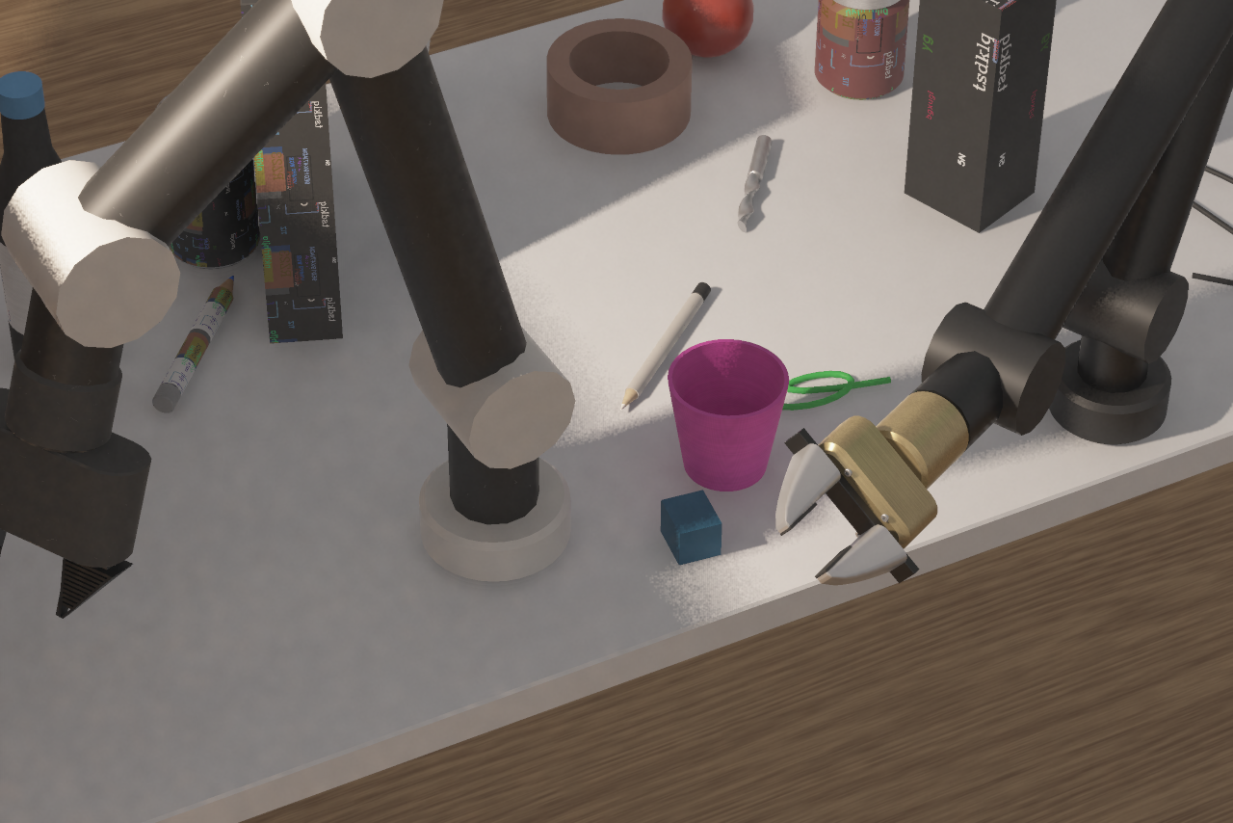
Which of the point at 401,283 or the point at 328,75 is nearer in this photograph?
the point at 328,75

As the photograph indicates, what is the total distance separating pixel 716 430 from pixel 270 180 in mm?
348

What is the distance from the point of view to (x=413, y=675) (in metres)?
2.021

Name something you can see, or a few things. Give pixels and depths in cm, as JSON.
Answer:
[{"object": "block", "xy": [691, 527], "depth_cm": 208.2}]

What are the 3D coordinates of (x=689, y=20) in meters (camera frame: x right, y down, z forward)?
(0.056, -0.301, 2.481)

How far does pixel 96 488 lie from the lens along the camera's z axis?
1.857 meters

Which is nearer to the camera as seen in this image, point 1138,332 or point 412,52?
point 412,52

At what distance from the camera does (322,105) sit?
6.988 ft

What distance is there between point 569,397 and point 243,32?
357 mm

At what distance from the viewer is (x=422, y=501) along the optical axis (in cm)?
209.1

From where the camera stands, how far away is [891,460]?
188.9cm

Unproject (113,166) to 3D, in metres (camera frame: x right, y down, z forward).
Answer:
(-0.282, -0.137, 1.807)

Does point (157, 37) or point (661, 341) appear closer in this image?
point (661, 341)

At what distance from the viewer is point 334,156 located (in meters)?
2.424

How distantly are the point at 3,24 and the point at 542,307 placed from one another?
1498mm

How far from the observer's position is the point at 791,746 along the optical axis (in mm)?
2791

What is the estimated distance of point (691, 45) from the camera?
2494 millimetres

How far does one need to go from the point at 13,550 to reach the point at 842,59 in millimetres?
756
